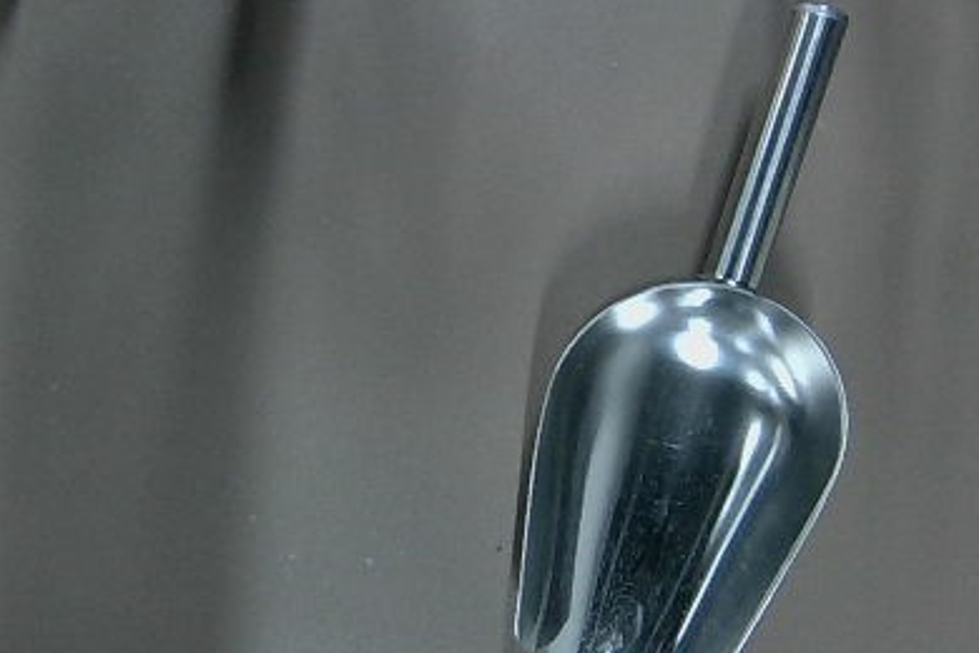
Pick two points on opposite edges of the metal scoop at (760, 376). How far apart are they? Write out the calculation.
Real size ≈ 8.2 cm
Edges: (622, 299), (846, 424)
Size in pixels = √((846 - 622)² + (424 - 299)²) = 257 px
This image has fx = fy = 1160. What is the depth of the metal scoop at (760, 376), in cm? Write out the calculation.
Depth = focal length × real size / size in pixels = 1160 × 8.2 / 257 = 37.0 cm
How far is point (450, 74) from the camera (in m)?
0.419
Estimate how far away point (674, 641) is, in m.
0.385
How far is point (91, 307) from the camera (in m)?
0.409
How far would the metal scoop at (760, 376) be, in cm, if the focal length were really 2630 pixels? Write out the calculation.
Depth = focal length × real size / size in pixels = 2630 × 8.2 / 257 = 83.9 cm
